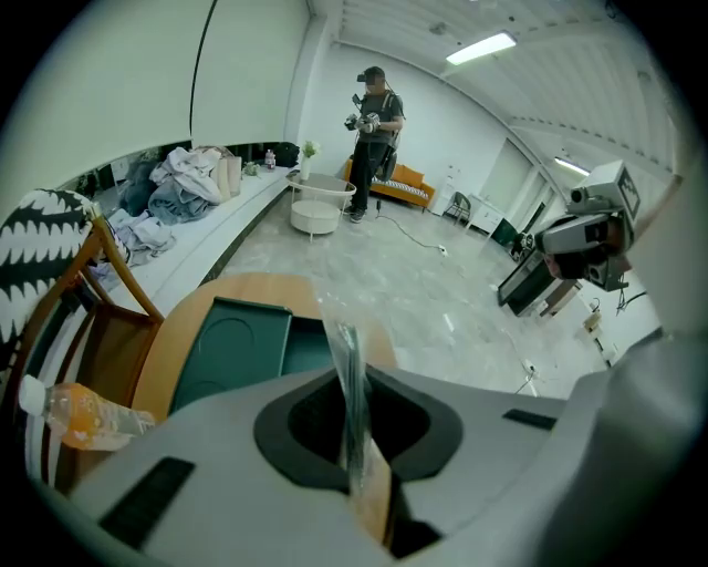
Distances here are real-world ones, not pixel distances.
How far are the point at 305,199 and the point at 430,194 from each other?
8.431ft

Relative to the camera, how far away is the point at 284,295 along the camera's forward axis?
38.2 centimetres

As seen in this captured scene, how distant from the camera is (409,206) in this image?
316.4 centimetres

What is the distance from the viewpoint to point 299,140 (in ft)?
5.965

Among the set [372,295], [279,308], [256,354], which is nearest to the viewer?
[256,354]

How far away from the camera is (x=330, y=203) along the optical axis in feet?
5.020

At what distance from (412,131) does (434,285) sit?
10.237ft

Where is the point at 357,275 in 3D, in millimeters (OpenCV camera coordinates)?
(40, -57, 1213)

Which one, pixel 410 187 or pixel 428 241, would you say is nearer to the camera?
pixel 428 241

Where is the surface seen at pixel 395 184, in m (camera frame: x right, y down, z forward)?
(0.790, -1.809, 2.754)

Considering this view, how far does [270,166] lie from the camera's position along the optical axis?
137.0cm

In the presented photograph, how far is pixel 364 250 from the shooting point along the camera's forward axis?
147.0cm

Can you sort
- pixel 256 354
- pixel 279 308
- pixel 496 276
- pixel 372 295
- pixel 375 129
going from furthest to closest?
pixel 496 276 → pixel 375 129 → pixel 372 295 → pixel 279 308 → pixel 256 354

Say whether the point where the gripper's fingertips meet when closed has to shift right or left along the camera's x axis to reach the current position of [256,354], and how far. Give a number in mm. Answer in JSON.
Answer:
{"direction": "left", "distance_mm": 147}

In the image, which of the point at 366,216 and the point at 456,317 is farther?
the point at 366,216

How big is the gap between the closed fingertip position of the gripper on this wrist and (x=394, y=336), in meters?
0.878

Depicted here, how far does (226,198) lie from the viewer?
2.512ft

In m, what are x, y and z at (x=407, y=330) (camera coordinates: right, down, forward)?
(0.336, 0.290, 0.969)

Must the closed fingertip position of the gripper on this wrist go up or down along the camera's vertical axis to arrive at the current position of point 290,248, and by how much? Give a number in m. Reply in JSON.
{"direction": "up", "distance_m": 0.318}

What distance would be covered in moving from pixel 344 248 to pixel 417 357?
100.5cm

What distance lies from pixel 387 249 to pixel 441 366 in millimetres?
1116

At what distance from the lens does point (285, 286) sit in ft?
1.311

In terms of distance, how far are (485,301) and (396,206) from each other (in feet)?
7.299

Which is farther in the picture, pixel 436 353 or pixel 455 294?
pixel 455 294

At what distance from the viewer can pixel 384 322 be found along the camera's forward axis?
3.179 feet

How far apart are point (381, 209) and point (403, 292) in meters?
1.756

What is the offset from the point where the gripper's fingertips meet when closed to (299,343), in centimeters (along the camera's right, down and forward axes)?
(-10.8, 6.1, 18.6)
